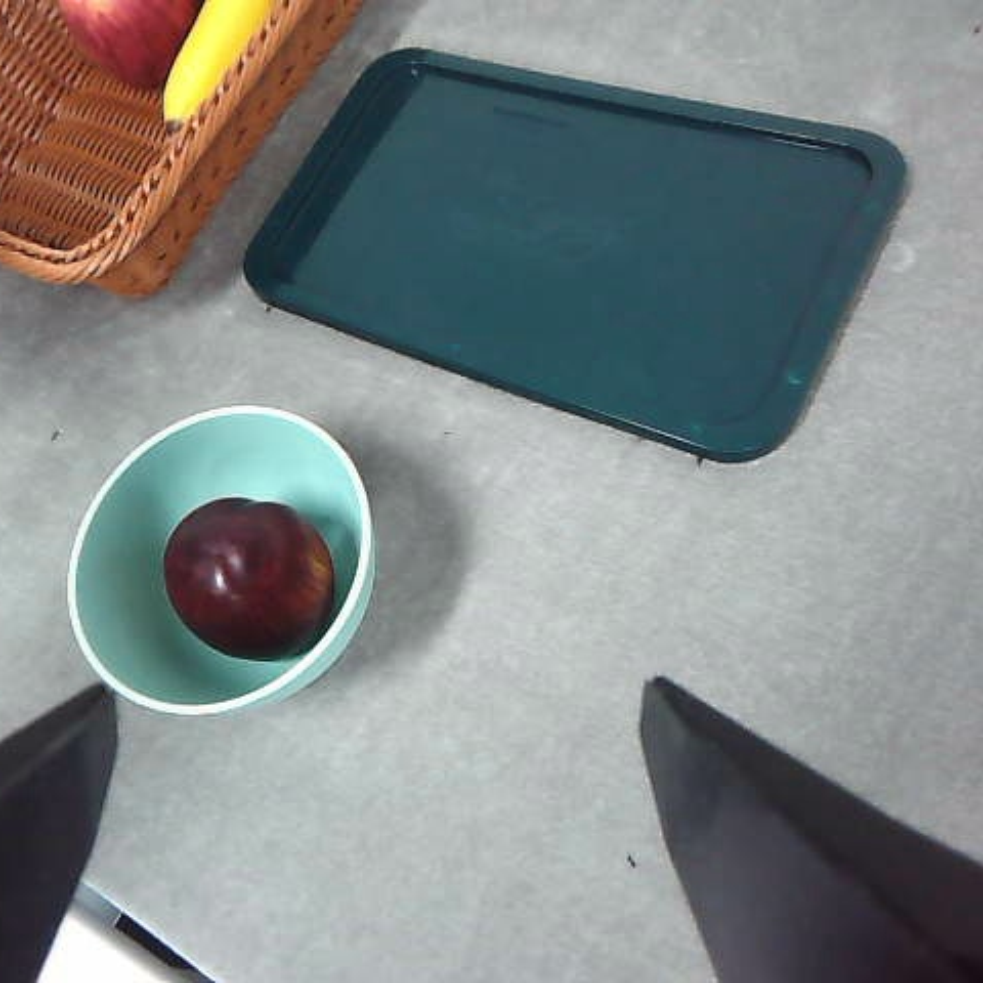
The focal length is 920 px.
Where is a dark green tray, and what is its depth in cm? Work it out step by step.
Position in the image: (588, 234)
Endpoints: (321, 134), (849, 317)
Size in pixels = √((849 − 321)² + (317 − 134)²) = 559 px
True size ≈ 27.1 cm
Depth = focal length × true size / size in pixels = 920 × 27.1 / 559 = 44.6 cm
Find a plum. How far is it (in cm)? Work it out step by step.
Position in the image: (250, 576)
Endpoints: (164, 578), (334, 578)
Size in pixels = 334 − 164 = 170 px
True size ≈ 6.4 cm
Depth = focal length × true size / size in pixels = 920 × 6.4 / 170 = 34.6 cm
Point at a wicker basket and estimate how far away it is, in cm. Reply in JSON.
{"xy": [58, 154], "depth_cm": 53.3}
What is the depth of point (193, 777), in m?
0.365
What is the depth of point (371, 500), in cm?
39.5
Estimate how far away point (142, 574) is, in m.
0.380
